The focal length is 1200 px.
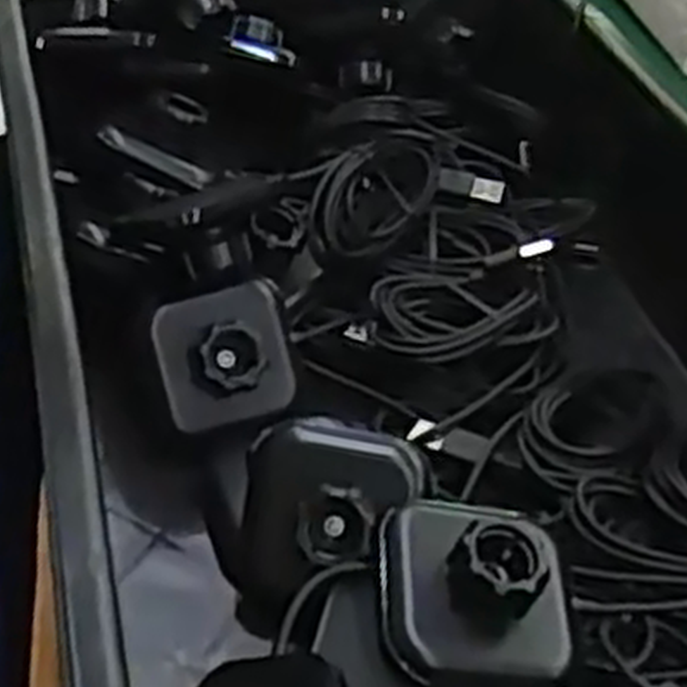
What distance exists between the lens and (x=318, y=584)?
374 mm

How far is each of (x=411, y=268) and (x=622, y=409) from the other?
3.89 inches

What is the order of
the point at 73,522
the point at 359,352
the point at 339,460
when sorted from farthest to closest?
the point at 359,352 > the point at 339,460 > the point at 73,522

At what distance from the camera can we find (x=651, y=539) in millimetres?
402

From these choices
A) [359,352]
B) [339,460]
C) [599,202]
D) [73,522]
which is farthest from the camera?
[599,202]

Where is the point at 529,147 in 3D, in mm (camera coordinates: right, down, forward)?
(87, -92, 560)

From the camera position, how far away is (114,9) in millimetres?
503

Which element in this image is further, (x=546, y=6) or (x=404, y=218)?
(x=546, y=6)

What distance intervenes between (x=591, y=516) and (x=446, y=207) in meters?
0.16

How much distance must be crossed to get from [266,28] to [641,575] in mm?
298

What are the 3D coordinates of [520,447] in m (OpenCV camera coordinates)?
(0.062, 0.036, 0.436)

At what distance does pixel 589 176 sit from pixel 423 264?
11.0 centimetres

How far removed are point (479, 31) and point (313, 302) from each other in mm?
187

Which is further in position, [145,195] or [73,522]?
[145,195]

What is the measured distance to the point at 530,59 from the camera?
570 mm

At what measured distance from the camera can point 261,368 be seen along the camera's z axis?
1.421 feet

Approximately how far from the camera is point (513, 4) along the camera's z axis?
0.57m

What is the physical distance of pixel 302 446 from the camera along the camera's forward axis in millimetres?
395

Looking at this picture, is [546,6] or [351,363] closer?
[351,363]

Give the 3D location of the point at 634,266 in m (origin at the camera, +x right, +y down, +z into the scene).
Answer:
(0.125, -0.034, 0.524)

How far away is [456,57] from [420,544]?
0.29 metres

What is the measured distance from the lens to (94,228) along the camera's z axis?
0.46 m

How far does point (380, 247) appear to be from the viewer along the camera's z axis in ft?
1.57
